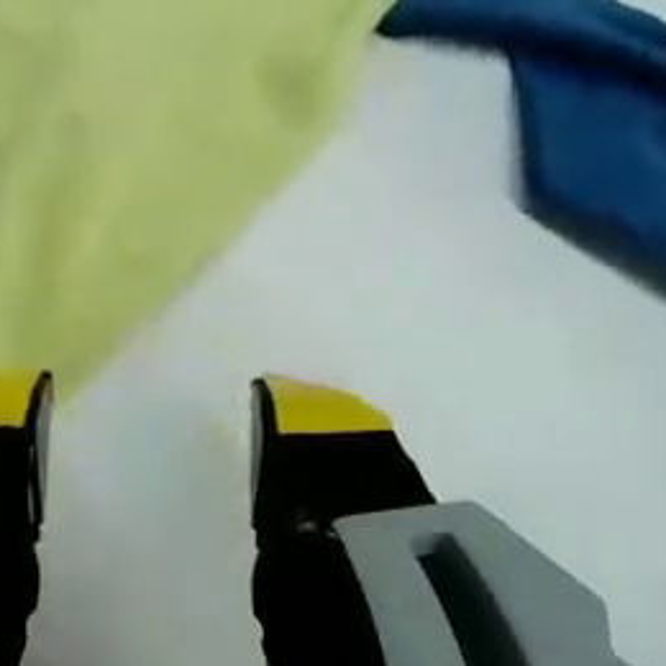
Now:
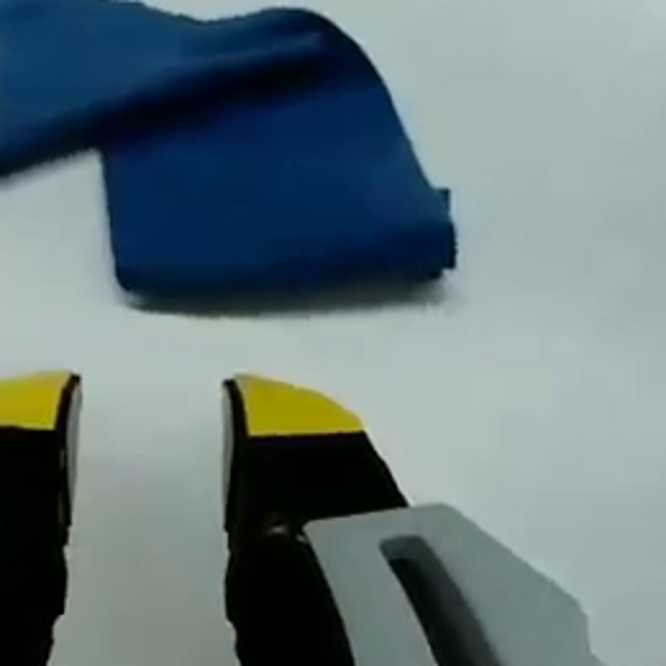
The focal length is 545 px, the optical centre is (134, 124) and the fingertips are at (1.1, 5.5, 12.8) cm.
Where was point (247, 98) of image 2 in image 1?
[625, 80]
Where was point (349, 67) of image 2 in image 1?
out of view
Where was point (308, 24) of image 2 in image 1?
out of view
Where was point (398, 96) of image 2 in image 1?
out of view
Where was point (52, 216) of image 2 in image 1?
[460, 99]
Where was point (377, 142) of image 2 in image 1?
out of view
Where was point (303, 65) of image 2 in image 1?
out of view
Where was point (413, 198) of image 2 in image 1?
out of view
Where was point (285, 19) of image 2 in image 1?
[663, 32]
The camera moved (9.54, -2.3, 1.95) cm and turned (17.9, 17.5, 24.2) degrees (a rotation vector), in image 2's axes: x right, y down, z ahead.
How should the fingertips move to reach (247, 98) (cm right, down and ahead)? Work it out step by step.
Match in image 1: (625, 80)
Lens distortion: too large to triangulate
Depth by eye ≈ 21.0 cm
Right of the camera = (x - centre x) × depth / focal length = (247 - 134) × 21.0 / 545 = 4.4 cm
Down from the camera = (y - centre y) × depth / focal length = (98 - 124) × 21.0 / 545 = -1.0 cm
From the fingertips = (right, down, depth) - fingertips = (4.4, -1.0, 21.0) - (1.1, 5.5, 12.8) = (3.3, -6.5, 8.2) cm
Between the fingers? no
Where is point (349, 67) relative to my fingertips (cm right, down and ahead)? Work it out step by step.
Match in image 1: out of view, so can't triangulate
Depth by eye ≈ 20.0 cm
Right of the camera ≈ 8.4 cm
Down from the camera ≈ -2.2 cm
From the fingertips = (right, down, depth) - fingertips = (8.4, -2.2, 20.0) - (1.1, 5.5, 12.8) = (7.3, -7.7, 7.2) cm
Between the fingers? no
